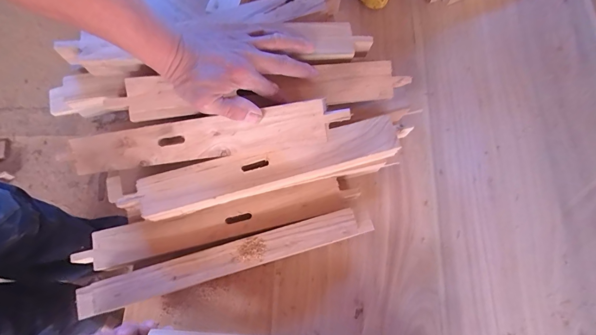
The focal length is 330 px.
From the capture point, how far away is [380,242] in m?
0.488

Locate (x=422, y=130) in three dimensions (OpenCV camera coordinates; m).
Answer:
(0.209, -0.062, 0.546)

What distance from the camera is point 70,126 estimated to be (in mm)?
1228

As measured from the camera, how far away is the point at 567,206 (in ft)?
1.655

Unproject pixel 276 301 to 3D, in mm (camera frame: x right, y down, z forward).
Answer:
(-30, 188, 454)

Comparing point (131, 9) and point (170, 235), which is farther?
point (170, 235)

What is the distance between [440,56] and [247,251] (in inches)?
19.29

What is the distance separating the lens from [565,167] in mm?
528

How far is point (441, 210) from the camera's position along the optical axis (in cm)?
50.5

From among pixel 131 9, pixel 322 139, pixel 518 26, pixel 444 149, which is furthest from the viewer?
pixel 518 26

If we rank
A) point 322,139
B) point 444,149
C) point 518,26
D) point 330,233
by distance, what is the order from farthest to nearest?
point 518,26 → point 444,149 → point 330,233 → point 322,139

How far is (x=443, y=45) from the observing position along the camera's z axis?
2.015 ft

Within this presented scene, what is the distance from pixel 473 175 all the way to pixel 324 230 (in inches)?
10.86

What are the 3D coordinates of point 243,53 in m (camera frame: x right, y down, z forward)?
(-0.063, -0.133, 0.379)

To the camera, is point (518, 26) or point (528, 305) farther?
point (518, 26)

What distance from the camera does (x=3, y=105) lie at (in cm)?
124.9

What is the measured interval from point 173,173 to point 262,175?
114 mm

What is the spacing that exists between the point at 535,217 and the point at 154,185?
1.825ft

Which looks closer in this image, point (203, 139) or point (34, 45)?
point (203, 139)

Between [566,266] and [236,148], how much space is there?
50.4cm

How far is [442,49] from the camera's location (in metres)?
0.607

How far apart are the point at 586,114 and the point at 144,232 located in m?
0.734

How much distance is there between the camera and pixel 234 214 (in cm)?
45.6
